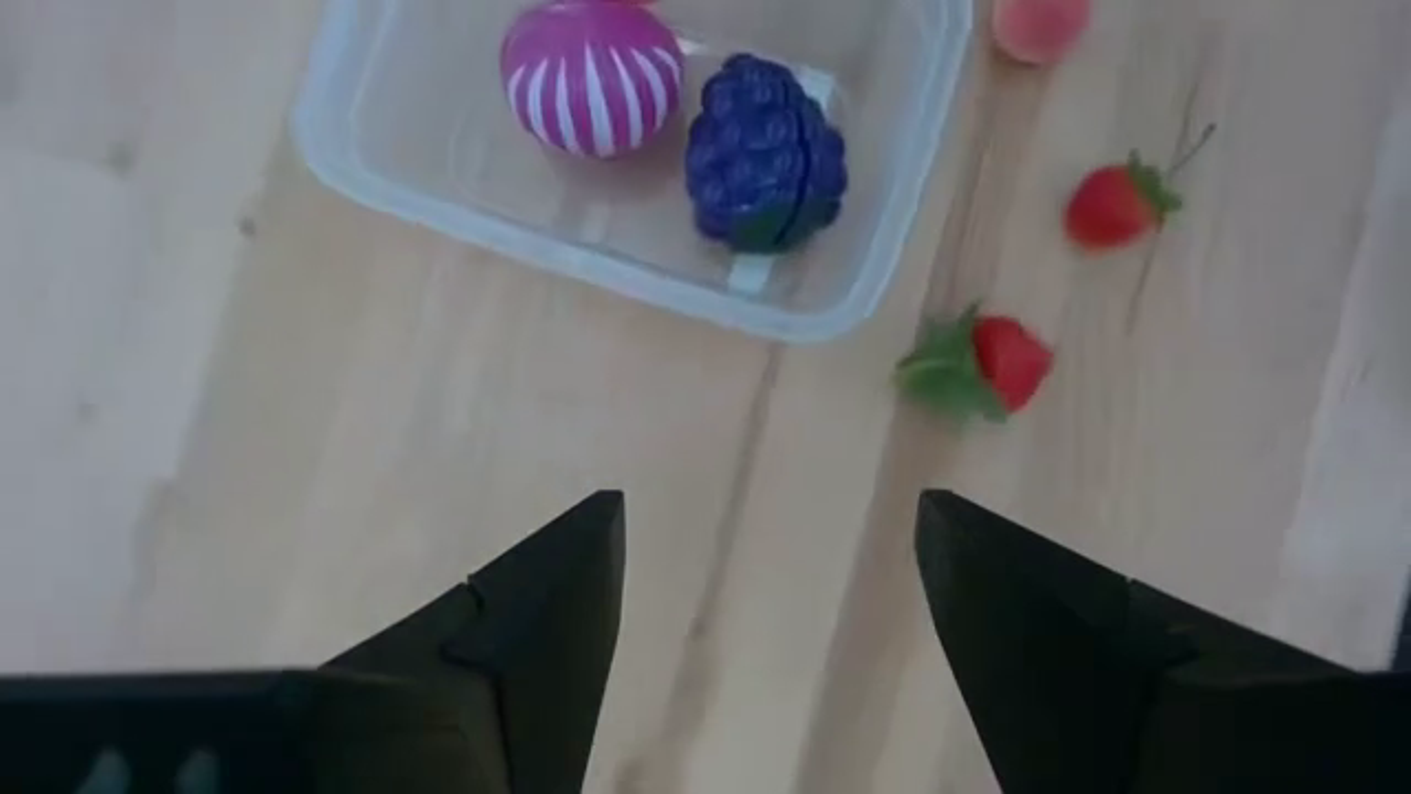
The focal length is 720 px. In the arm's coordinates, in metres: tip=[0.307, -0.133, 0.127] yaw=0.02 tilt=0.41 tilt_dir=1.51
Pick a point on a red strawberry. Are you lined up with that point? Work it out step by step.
Red strawberry: at (984, 367)
Spot straight below the gripper: (729, 483)
Offset right in the image ≈ 0.079 m
Offset up in the image ≈ 0.037 m
Image right, in the arm's axes = (cos(yaw), sin(yaw)) = (cos(0.02), sin(0.02)) = (1.000, 0.020)
Image up, in the arm's axes = (-sin(yaw), cos(yaw)) = (-0.020, 1.000)
Move = offset right × image right + offset up × image up = 0.079 × (1.000, 0.020) + 0.037 × (-0.020, 1.000) = (0.078, 0.039) m
Goal = tip + move = (0.307, -0.133) + (0.078, 0.039) = (0.385, -0.094) m
Length of the move = √(0.078² + 0.039²) = 0.087 m
Lined up (within 0.02 m)? 0.087 ≥ 0.02, so no
